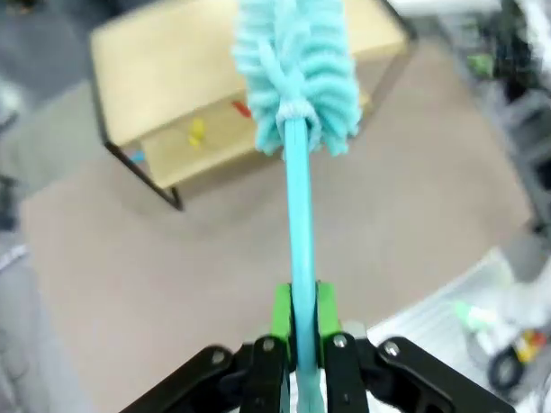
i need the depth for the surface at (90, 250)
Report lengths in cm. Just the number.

63.7

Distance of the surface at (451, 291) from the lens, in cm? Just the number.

79.4

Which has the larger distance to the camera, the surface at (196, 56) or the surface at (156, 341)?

surface at (156, 341)

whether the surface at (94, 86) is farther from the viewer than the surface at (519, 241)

no

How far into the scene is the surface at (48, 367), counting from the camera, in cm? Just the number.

131.6

